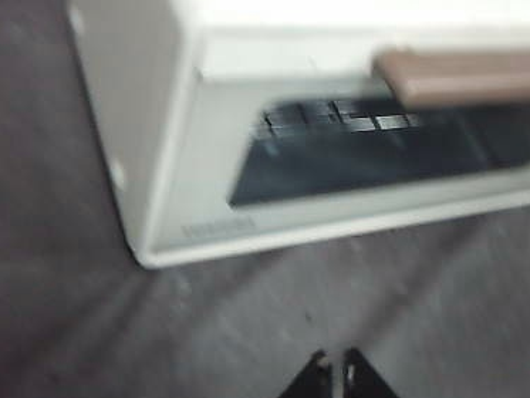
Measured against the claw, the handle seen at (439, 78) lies right.
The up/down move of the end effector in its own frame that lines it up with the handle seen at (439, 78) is 3.2 centimetres up.
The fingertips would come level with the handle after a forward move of 15.2 centimetres.
